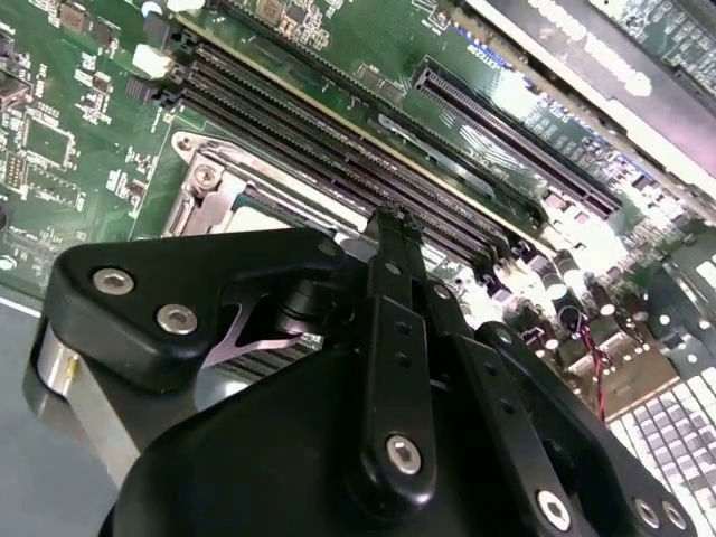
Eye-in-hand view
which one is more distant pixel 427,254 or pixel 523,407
Pixel 427,254
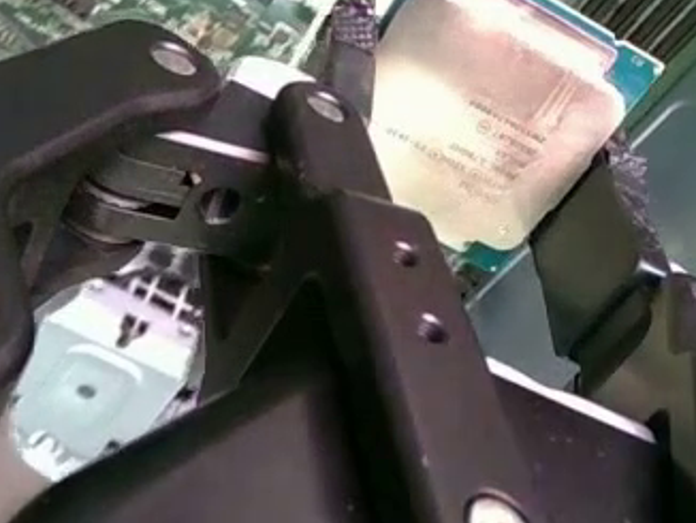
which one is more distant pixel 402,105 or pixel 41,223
Pixel 402,105
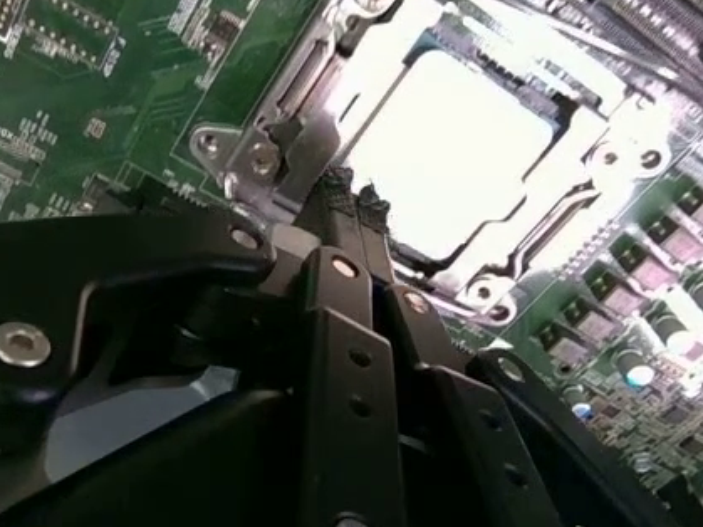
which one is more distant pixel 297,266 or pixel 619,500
Pixel 297,266
